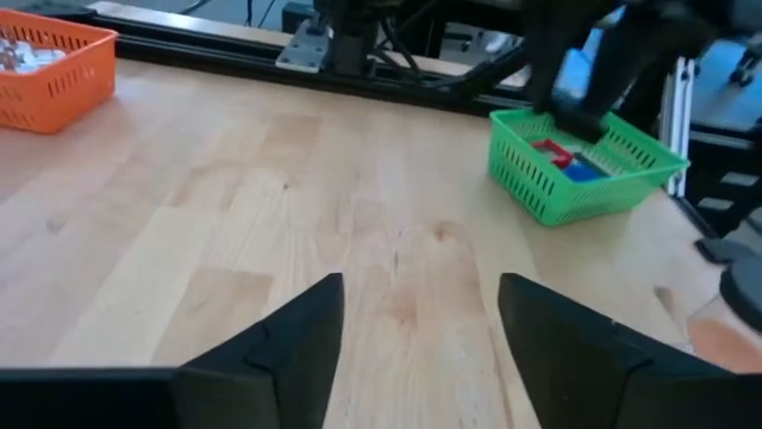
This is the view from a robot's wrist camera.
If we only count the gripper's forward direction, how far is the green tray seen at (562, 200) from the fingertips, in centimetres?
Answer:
19.4 cm
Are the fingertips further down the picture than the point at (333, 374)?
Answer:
No
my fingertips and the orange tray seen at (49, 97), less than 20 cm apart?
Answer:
No
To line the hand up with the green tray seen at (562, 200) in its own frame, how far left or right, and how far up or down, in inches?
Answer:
5.1 in right, 1.4 in down
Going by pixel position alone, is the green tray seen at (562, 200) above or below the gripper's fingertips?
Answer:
Above
